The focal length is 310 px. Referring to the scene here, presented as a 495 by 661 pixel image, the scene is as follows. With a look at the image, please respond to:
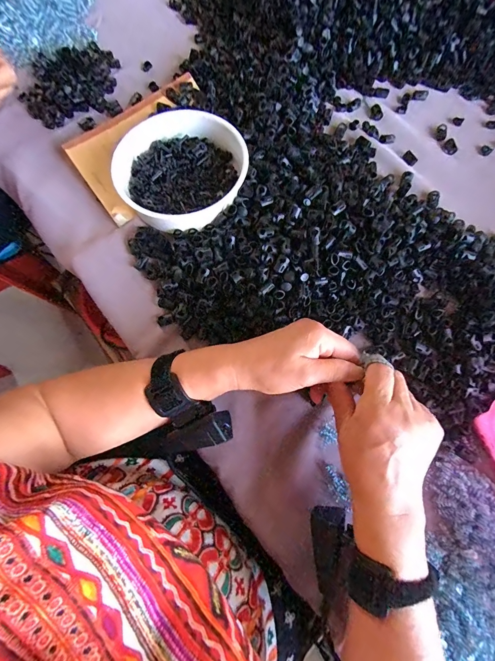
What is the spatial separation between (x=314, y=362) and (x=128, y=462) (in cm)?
25.4

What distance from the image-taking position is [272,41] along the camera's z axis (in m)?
0.443

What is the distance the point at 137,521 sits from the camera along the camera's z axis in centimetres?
23.3

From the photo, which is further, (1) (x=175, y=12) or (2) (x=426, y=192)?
(1) (x=175, y=12)

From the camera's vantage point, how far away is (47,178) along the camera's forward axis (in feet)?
1.423

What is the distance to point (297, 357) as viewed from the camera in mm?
270

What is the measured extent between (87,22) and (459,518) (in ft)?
2.825

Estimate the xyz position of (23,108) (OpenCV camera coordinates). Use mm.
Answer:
(-332, -329, 461)

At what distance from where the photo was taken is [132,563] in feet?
0.699

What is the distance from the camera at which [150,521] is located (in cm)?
24.1

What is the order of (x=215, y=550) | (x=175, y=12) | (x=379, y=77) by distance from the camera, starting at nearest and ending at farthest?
(x=215, y=550)
(x=379, y=77)
(x=175, y=12)

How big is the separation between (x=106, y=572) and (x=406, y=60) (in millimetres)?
696

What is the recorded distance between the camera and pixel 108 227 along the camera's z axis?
1.342 feet

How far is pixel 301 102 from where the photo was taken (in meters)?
0.433

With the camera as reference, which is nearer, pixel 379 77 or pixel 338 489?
pixel 338 489

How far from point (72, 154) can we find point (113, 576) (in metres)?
0.481

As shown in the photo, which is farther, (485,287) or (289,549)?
(485,287)

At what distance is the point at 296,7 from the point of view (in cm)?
42.5

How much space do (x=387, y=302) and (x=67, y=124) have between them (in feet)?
1.692

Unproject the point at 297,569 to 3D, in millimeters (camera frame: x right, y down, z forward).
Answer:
(50, 241, 314)

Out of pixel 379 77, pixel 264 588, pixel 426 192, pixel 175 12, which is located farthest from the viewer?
pixel 175 12

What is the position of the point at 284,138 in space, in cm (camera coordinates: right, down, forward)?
(4.9, -25.4, 41.2)

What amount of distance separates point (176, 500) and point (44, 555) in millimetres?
161
